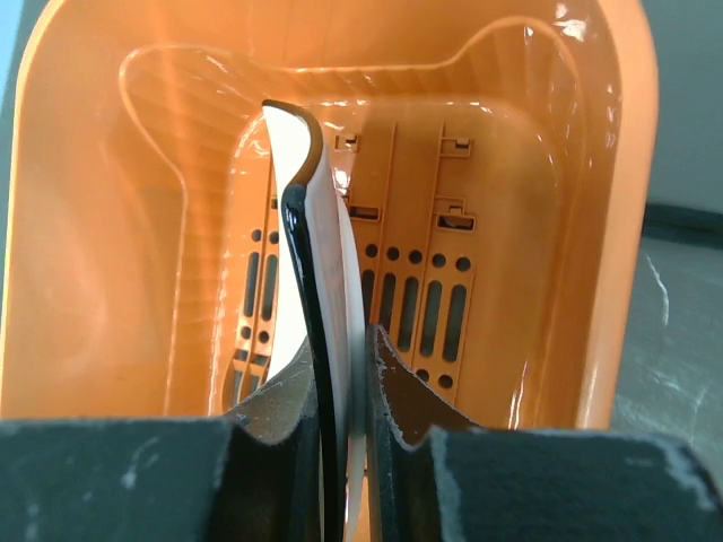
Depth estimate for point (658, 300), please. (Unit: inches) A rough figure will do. ~10 inches
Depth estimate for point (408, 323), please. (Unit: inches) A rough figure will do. ~12 inches
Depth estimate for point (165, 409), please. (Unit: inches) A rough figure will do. ~13 inches
